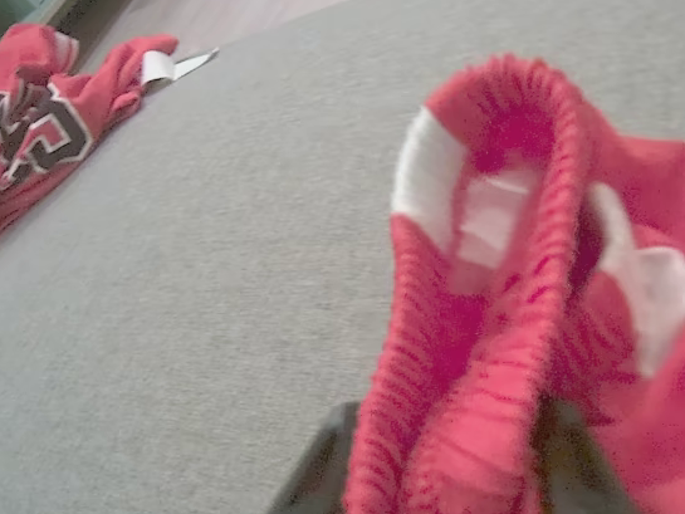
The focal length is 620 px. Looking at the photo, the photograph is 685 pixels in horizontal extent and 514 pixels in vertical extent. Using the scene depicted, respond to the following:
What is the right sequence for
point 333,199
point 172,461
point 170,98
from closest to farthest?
1. point 172,461
2. point 333,199
3. point 170,98

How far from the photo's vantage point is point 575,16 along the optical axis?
0.23 metres

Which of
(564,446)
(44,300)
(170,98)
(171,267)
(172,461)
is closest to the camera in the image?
(564,446)

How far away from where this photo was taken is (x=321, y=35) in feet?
1.21

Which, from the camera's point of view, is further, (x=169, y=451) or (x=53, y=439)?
(x=53, y=439)

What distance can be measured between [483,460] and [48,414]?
9.77 inches

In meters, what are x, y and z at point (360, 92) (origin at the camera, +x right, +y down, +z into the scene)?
(0.009, -0.071, 0.289)

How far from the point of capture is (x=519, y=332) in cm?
9.2

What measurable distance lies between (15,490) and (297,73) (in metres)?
0.23

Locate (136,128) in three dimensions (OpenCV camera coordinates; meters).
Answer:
(-0.129, -0.079, 0.439)

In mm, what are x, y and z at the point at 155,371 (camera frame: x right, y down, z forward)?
(-72, 45, 248)

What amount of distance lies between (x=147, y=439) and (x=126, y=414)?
0.071 ft

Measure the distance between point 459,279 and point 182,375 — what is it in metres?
0.16

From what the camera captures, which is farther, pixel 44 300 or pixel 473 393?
pixel 44 300

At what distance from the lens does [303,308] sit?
0.22 meters

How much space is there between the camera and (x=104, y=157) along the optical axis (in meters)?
0.44

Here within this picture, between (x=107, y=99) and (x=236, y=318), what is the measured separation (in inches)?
11.26

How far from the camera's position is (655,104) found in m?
0.18

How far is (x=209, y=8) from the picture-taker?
5.971ft

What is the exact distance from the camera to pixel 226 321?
238 millimetres

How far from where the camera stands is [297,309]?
21.9 cm

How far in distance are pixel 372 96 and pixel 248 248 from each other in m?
0.08

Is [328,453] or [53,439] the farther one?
[53,439]
